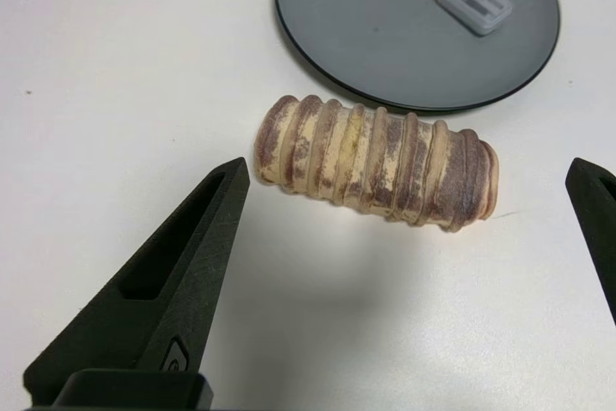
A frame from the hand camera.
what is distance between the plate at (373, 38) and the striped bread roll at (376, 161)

12.8 centimeters.

